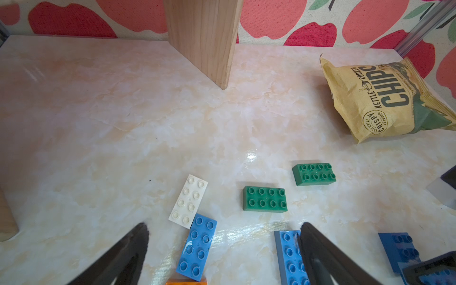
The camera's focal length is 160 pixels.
Input: Is the blue brick at x=398, y=241 the wrong answer to 'which is more to the right in this image, the blue brick at x=398, y=241 or the mid-blue brick at x=192, y=261?'
Output: no
Input: If the gripper drifted off the blue brick at x=398, y=241 and ended up over the mid-blue brick at x=192, y=261, which way did it drift, right or left?
Output: left
